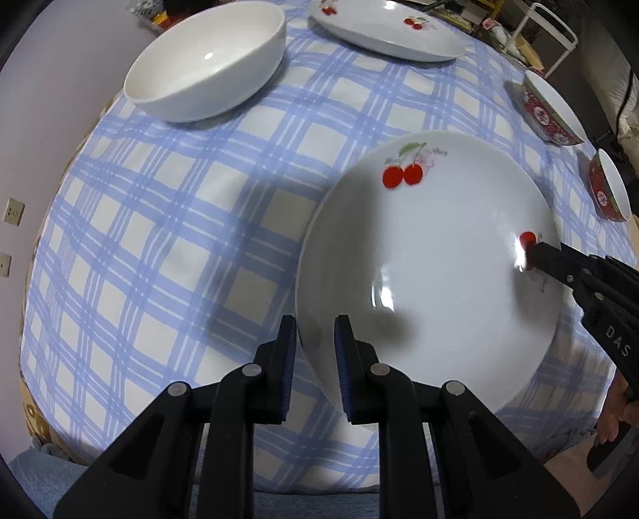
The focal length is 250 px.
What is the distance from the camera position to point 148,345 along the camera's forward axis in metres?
0.14

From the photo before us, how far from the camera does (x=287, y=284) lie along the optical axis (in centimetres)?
14.9

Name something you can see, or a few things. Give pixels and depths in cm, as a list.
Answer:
- plain white bowl (208, 60): 17.2 cm
- blue checked cloth (168, 224): 14.9 cm

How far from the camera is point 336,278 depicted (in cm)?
13.5

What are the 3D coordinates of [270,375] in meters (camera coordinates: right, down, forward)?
(-0.016, 0.040, 0.078)

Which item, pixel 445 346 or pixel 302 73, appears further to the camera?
pixel 302 73

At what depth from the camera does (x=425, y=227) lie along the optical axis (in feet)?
0.48

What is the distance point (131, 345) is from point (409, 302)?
0.20 metres

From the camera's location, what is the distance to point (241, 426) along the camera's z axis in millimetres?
51

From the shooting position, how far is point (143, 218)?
149 mm

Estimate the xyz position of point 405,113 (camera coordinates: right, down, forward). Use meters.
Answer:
(0.073, -0.119, 0.165)

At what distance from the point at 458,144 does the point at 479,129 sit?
84 millimetres

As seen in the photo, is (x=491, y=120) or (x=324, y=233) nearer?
(x=324, y=233)

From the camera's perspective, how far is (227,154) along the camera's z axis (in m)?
0.16

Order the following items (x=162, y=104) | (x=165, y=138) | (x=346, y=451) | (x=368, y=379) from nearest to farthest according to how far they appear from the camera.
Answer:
(x=368, y=379) < (x=162, y=104) < (x=346, y=451) < (x=165, y=138)

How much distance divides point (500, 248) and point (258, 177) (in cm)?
18.3

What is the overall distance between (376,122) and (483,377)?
204 mm

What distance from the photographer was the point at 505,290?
0.15m
